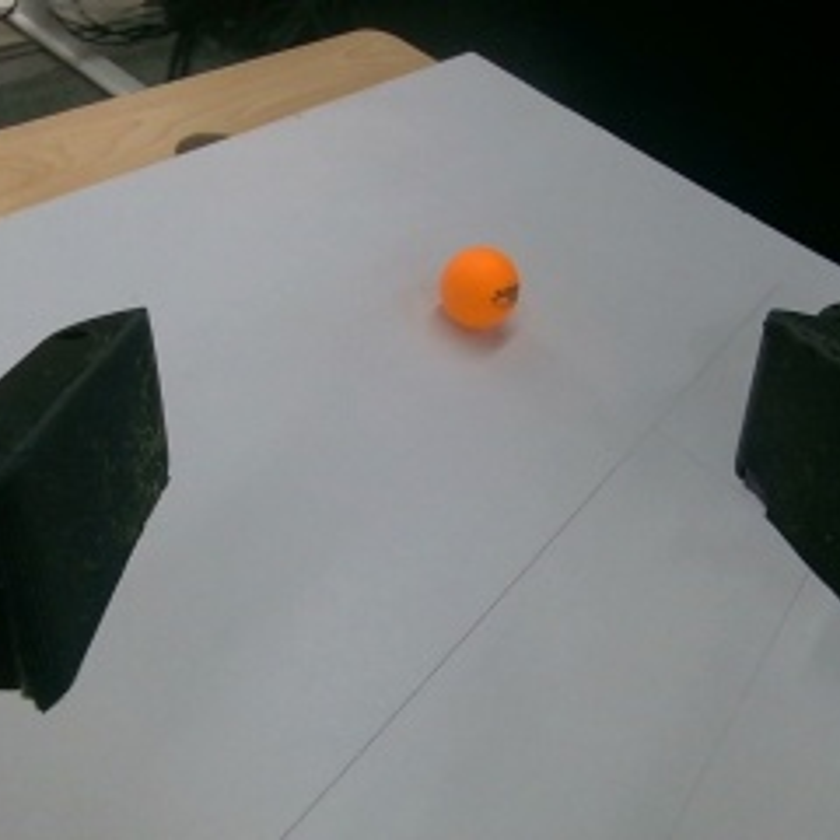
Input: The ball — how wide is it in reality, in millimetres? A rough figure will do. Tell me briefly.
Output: About 39 millimeters.
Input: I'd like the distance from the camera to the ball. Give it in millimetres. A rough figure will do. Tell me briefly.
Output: Roughly 366 millimeters.
